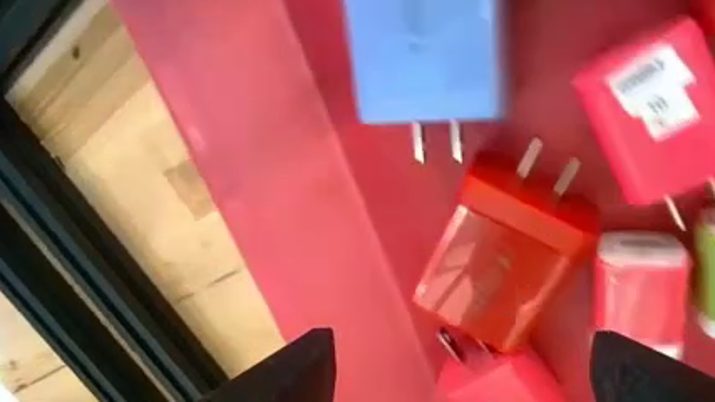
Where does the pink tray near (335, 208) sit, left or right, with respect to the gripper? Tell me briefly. From what I can see, left.
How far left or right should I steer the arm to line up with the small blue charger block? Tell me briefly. 0.8 cm left, approximately.
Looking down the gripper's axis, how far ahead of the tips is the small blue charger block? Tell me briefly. Still 6.9 cm.
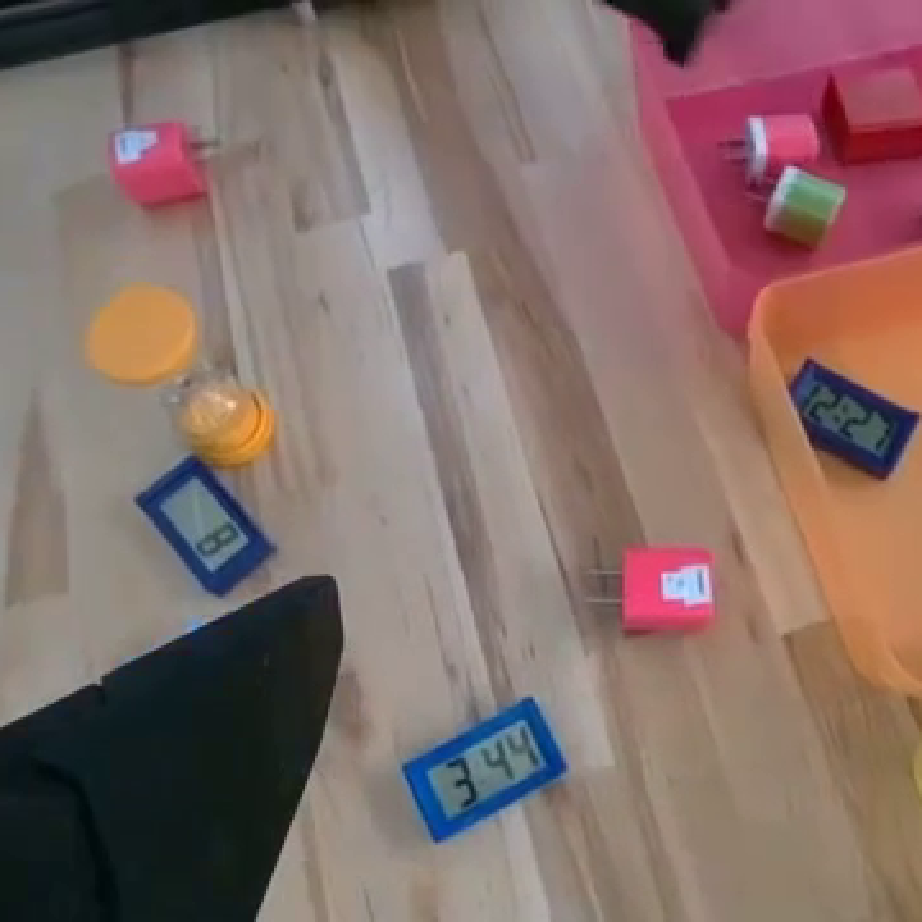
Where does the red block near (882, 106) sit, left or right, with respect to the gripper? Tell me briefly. From what I can see, right.
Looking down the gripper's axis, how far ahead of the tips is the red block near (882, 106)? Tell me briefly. Still 40.1 cm.
